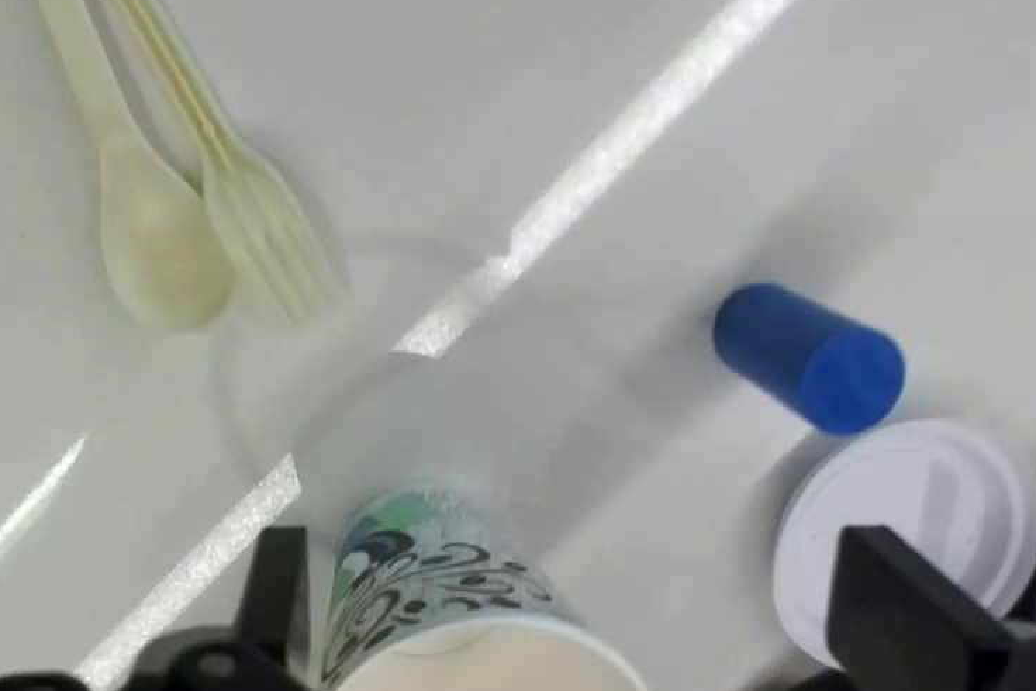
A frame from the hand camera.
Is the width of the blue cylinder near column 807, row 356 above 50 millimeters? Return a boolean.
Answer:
false
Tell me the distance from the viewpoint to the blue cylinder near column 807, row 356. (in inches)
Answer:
10.8
